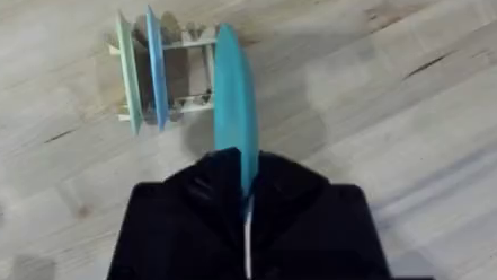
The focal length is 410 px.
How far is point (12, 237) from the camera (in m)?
0.437
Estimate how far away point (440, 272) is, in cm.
46.5
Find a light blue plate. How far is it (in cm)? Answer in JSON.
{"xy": [153, 23], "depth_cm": 33.6}
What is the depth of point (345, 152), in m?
0.455
